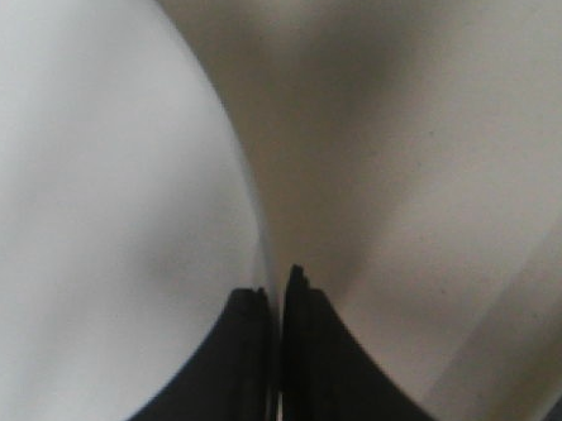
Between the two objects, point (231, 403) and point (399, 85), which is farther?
point (399, 85)

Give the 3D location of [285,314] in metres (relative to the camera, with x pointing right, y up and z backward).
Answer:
(0.001, -0.019, -0.115)

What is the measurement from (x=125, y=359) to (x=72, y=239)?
3.5cm

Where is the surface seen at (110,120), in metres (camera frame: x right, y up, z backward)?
(-0.044, 0.023, -0.159)

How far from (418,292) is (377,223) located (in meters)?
0.02

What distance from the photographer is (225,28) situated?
0.497 feet

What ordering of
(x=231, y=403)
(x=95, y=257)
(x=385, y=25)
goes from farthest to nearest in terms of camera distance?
(x=95, y=257) → (x=385, y=25) → (x=231, y=403)

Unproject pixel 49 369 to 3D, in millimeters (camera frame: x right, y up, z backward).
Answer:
(-62, -43, -170)

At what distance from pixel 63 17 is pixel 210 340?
10.1 cm

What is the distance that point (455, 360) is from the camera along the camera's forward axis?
0.15 m

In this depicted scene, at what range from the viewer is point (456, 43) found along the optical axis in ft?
0.46

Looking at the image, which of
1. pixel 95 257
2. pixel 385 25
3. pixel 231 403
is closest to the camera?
pixel 231 403

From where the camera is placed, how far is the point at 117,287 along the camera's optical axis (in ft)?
0.54

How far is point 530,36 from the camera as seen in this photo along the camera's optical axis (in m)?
0.14

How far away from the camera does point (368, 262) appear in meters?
0.15

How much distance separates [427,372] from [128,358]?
0.250 feet

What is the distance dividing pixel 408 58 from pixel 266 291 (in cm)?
6.4

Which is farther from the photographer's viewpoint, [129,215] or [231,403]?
[129,215]

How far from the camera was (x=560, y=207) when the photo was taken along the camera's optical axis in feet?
0.46

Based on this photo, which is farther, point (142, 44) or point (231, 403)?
point (142, 44)

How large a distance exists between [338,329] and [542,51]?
0.268ft

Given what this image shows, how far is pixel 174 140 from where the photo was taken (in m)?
0.16

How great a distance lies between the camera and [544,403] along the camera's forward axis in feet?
0.47
